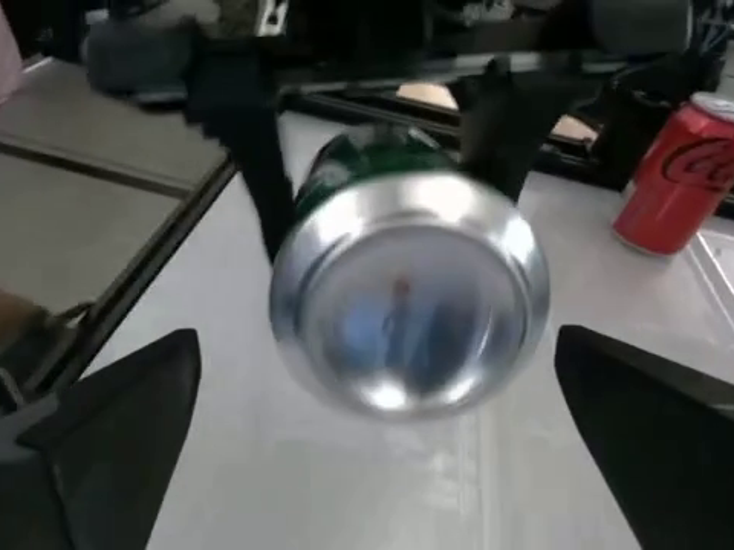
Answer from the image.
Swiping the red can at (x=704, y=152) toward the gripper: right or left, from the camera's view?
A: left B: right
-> A
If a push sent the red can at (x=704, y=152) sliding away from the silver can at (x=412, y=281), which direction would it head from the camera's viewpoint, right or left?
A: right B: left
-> A
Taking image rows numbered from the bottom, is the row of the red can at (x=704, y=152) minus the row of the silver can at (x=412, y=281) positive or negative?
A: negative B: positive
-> B
